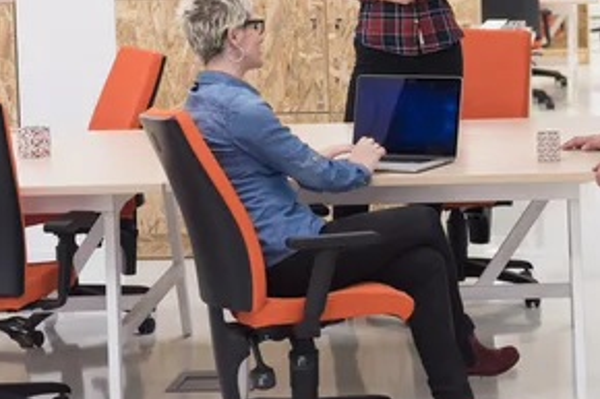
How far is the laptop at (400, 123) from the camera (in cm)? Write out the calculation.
Opposite edges: (353, 123), (459, 123)
Physical size ≈ 29.9 cm
Apparent size = 459 - 353 = 106 px
Focal length ≈ 1650 px
Depth = focal length * physical size / apparent size = 1650 * 29.9 / 106 = 465.4 cm
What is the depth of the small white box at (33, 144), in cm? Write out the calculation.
Opposite edges: (15, 140), (51, 140)
Physical size ≈ 10.8 cm
Apparent size = 51 - 15 = 36 px
Depth = focal length * physical size / apparent size = 1650 * 10.8 / 36 = 495.0 cm
